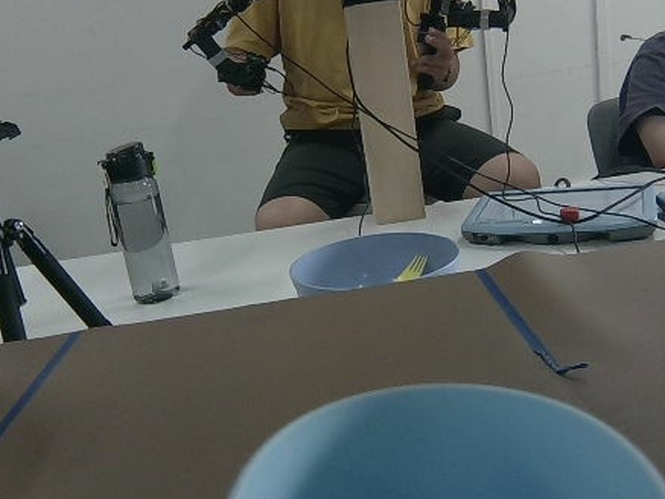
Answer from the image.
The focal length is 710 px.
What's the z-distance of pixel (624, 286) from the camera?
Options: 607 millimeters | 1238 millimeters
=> 607 millimeters
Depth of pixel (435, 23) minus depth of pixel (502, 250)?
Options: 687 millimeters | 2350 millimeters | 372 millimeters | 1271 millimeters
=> 372 millimeters
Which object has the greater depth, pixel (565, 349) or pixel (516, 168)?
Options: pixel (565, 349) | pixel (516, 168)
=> pixel (516, 168)
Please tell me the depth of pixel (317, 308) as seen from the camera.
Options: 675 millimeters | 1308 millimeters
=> 675 millimeters
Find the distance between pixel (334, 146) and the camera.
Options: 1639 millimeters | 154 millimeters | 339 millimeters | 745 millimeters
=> 1639 millimeters
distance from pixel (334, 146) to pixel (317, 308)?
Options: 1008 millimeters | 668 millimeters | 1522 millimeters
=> 1008 millimeters
